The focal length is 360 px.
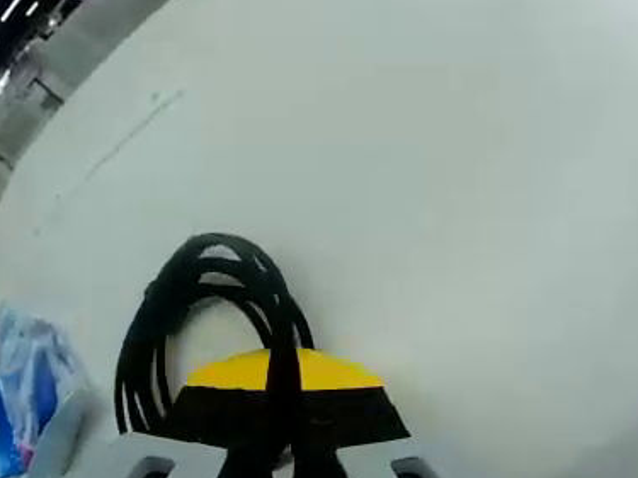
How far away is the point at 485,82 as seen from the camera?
0.500ft

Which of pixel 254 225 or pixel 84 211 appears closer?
pixel 254 225

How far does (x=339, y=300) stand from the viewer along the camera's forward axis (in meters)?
0.14

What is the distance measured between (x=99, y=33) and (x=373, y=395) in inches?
46.88

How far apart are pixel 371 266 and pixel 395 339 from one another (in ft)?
0.10

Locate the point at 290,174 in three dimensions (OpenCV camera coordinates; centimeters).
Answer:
(-1.5, -3.5, 18.9)

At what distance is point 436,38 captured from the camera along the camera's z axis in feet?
0.59

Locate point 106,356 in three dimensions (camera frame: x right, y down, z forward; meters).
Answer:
(-0.133, 0.081, 0.194)

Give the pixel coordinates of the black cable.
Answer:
(186, 307)

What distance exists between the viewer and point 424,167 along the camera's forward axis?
0.495ft

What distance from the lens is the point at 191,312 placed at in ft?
0.58

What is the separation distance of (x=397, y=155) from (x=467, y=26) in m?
0.10

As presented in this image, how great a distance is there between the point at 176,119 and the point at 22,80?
350.2 centimetres

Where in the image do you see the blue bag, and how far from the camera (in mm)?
[19, 378], 165 mm

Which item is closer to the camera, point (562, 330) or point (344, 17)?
point (562, 330)

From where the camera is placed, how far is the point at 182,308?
171 millimetres

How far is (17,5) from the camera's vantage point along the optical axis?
2707 mm

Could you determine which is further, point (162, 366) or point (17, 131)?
point (17, 131)

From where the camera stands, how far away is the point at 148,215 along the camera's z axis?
242mm
